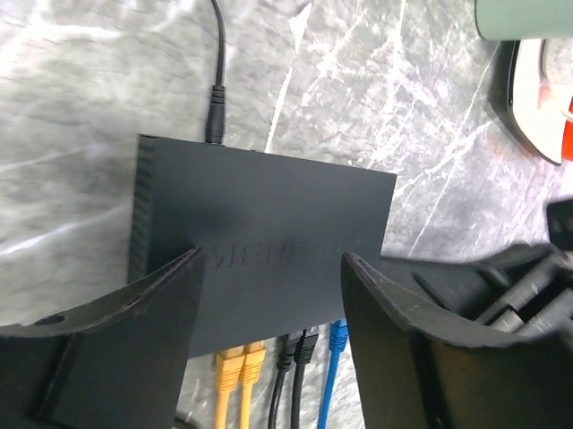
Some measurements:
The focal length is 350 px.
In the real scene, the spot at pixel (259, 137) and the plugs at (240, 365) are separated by 5 in, point to point.
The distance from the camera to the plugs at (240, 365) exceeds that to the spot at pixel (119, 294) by 4 in.
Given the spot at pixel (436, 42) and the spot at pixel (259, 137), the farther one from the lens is the spot at pixel (436, 42).
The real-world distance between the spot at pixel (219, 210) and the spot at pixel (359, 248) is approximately 4 in.
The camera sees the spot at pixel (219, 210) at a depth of 6 in.
